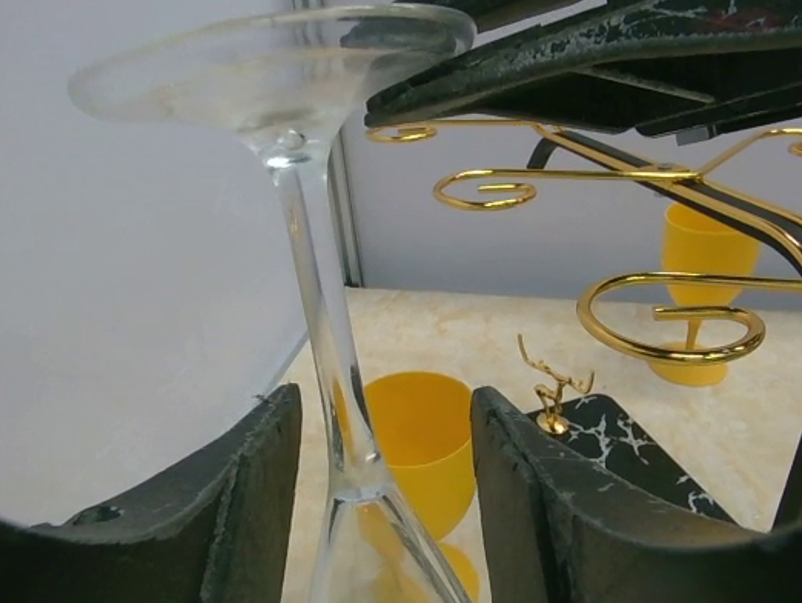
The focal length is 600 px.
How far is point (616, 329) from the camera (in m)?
0.681
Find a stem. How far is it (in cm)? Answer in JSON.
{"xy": [298, 173], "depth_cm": 10.4}
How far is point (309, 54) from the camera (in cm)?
8.4
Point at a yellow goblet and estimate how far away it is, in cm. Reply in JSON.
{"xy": [701, 245], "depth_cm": 51.3}
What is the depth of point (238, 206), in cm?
62.8
